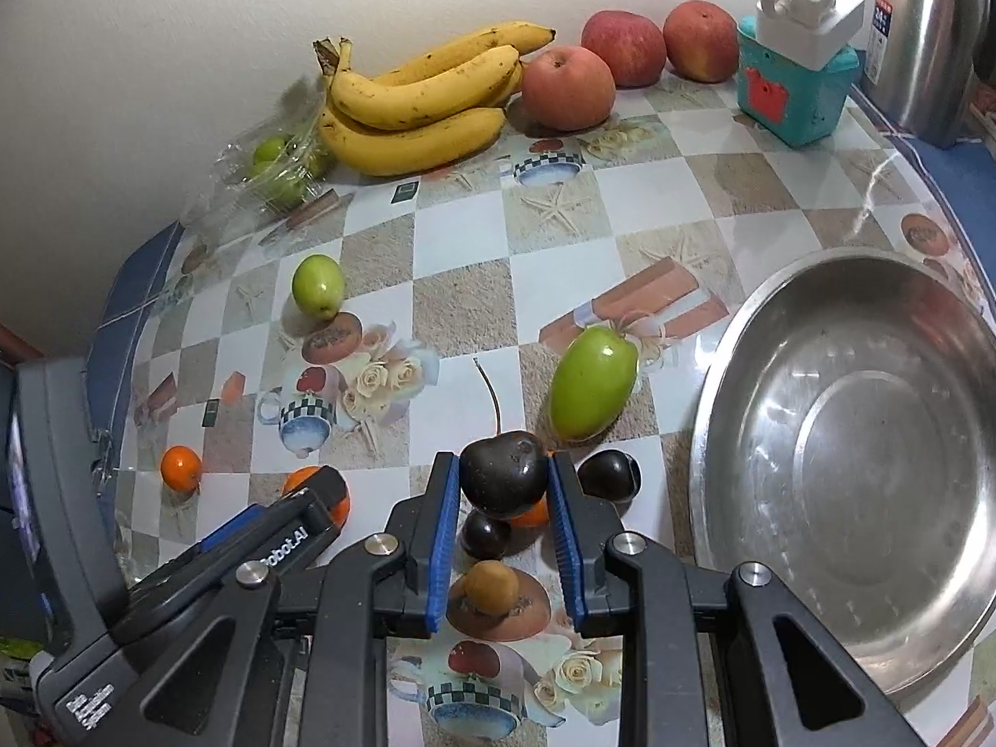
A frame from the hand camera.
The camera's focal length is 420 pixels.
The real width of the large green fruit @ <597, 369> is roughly 1.4 inches.
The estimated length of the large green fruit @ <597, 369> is 2.1 inches.
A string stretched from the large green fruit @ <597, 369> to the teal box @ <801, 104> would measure 9.9 inches.
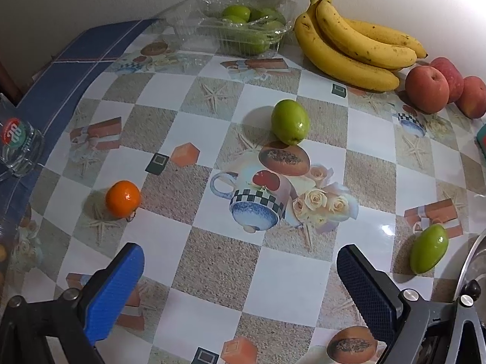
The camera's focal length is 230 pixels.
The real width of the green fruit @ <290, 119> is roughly 1.7 inches.
